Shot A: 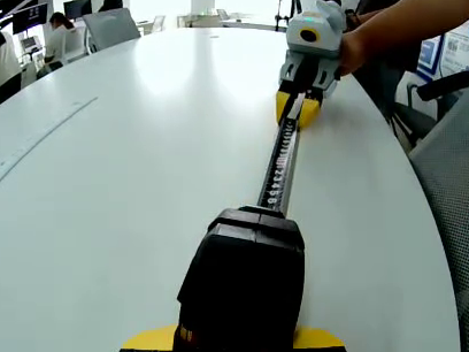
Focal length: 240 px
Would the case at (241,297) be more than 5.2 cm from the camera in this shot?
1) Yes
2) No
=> 1) Yes
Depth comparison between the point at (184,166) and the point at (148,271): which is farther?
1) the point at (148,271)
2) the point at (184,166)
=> 2) the point at (184,166)
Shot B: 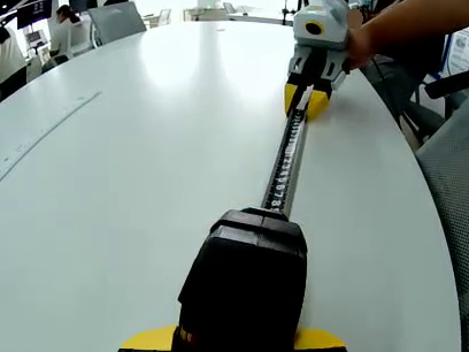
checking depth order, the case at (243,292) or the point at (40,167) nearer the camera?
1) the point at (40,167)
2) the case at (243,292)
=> 2) the case at (243,292)
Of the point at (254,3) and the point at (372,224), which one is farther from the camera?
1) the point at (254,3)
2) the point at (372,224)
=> 1) the point at (254,3)
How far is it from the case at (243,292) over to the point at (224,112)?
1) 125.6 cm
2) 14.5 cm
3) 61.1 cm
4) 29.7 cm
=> 4) 29.7 cm
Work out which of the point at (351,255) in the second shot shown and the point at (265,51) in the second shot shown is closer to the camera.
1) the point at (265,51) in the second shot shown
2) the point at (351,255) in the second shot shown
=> 2) the point at (351,255) in the second shot shown
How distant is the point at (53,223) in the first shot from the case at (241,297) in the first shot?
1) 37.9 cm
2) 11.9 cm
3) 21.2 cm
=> 3) 21.2 cm
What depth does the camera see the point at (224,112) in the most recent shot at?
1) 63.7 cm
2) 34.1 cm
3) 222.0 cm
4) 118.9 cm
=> 2) 34.1 cm
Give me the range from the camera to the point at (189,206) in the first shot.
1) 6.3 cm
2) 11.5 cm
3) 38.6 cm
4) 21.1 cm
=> 4) 21.1 cm
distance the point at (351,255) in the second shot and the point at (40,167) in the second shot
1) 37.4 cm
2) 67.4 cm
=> 1) 37.4 cm
